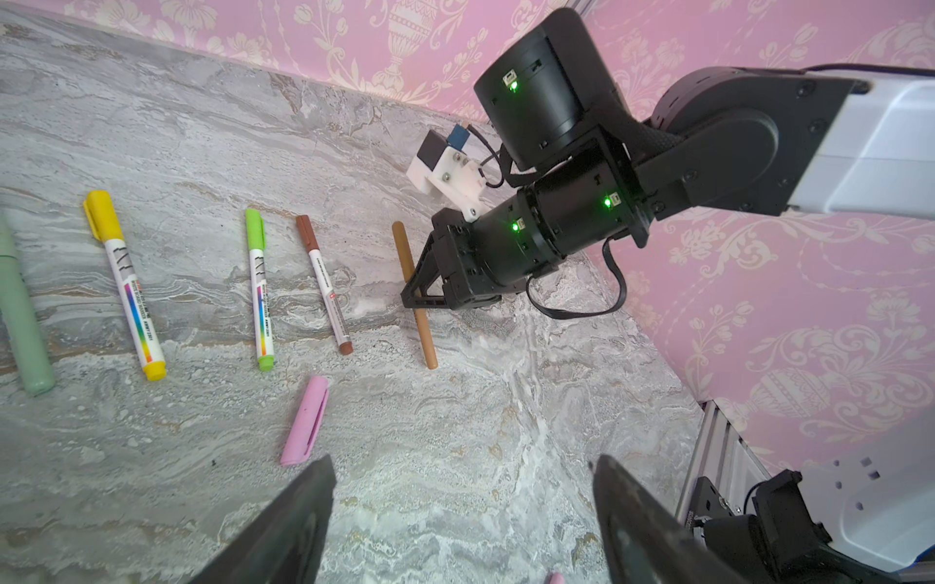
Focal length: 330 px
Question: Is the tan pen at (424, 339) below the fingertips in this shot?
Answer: no

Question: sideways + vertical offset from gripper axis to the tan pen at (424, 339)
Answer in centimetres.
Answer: 3.5 to the left, 10.0 down

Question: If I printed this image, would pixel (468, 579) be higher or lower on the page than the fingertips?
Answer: lower

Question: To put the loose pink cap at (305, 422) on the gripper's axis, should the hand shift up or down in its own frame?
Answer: down

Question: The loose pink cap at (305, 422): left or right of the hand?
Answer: left

